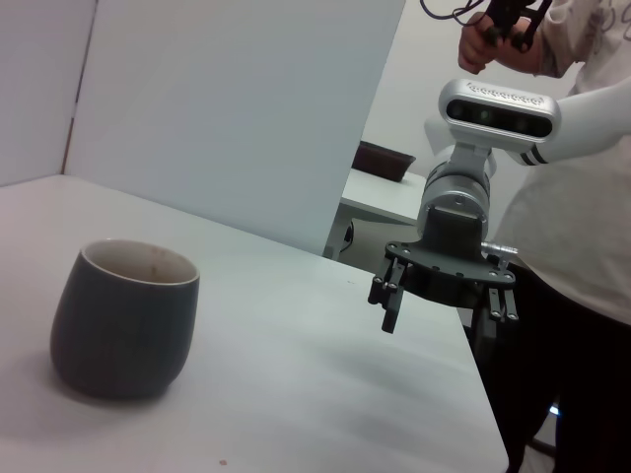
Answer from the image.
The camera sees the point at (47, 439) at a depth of 13.6 inches.
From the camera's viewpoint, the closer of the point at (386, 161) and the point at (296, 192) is the point at (296, 192).
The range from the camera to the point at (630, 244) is 30.9 inches.
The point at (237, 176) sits 33.4 inches from the camera.
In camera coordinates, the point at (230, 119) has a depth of 32.7 inches.
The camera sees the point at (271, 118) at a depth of 32.4 inches.
